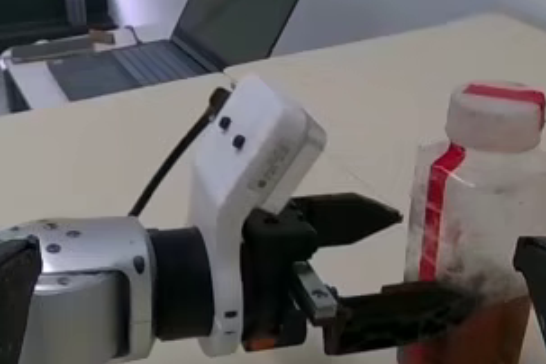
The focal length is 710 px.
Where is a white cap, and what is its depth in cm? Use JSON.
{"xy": [494, 114], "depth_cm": 28.0}
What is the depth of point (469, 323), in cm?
33.1
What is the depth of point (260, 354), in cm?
39.6
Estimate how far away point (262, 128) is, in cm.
25.7
